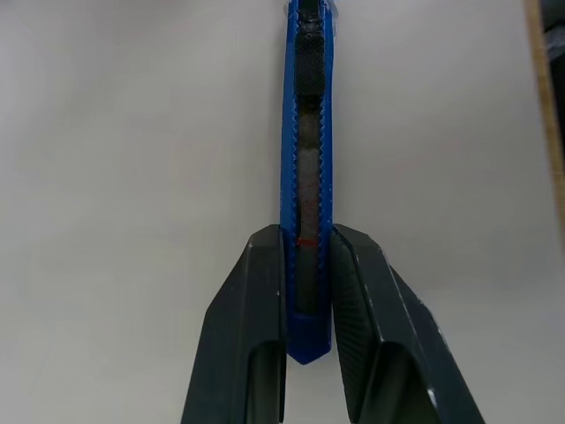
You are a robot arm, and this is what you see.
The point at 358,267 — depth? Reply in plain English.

Seen from the camera, the point at 358,267 lies at a depth of 0.071 metres.

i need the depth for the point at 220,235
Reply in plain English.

The z-distance from the camera to the point at 220,235 is 0.107 metres.

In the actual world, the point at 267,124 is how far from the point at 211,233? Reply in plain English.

The actual distance between the point at 267,124 and the point at 211,233 is close to 0.039 metres.

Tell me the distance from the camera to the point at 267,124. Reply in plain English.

From the look of it, the point at 267,124 is 0.111 metres from the camera.

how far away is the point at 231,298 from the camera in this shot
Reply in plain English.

The depth of the point at 231,298 is 0.067 metres.

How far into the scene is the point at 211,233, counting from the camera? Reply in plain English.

Relative to the camera, the point at 211,233 sits at a depth of 0.107 metres.

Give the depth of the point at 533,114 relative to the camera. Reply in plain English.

In this image, the depth of the point at 533,114 is roughly 0.106 metres.

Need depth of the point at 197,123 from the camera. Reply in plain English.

The depth of the point at 197,123 is 0.113 metres.

